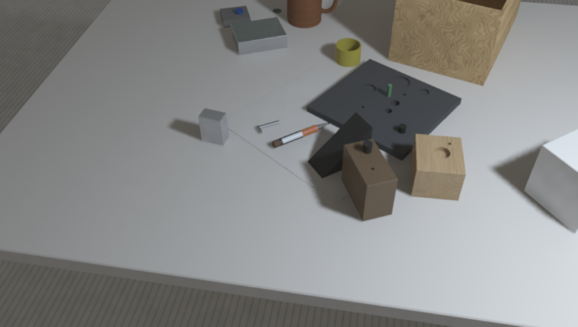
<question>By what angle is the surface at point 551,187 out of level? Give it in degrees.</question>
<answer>90</answer>
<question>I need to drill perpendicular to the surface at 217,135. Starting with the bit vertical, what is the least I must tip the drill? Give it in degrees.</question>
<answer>90</answer>
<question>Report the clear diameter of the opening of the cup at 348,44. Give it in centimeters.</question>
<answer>4.7</answer>
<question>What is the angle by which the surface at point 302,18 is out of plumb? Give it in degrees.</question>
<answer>0</answer>
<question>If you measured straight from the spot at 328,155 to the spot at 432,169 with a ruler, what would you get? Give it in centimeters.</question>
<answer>17.2</answer>
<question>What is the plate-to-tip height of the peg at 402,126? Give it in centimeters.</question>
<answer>1.2</answer>
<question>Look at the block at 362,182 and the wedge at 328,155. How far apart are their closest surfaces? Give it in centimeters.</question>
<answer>1.8</answer>
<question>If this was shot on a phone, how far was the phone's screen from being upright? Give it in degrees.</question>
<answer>44</answer>
